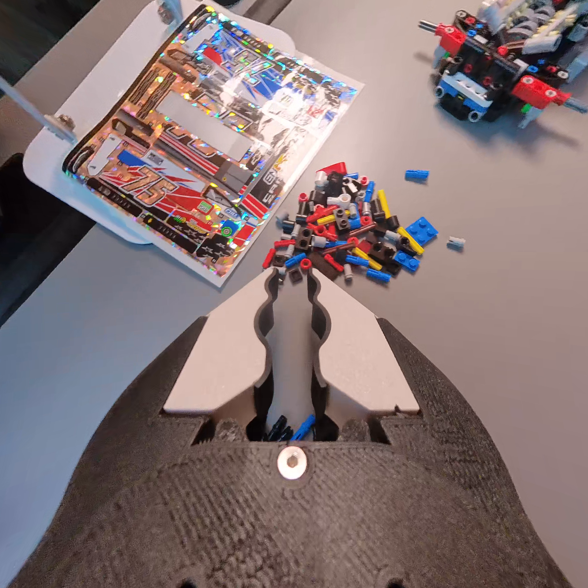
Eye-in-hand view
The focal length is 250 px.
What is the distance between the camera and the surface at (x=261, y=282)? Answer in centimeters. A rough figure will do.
That's 12 centimeters.
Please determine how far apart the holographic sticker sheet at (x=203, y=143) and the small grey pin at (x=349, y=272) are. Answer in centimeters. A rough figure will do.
Roughly 16 centimeters in a straight line.
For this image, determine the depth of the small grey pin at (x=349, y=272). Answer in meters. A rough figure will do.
The small grey pin at (x=349, y=272) sits about 0.17 meters away.
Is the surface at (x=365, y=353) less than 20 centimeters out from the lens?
yes
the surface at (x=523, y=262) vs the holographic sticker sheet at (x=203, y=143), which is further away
The holographic sticker sheet at (x=203, y=143) is further away.
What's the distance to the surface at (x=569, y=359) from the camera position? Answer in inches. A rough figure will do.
It's roughly 6 inches from the lens.
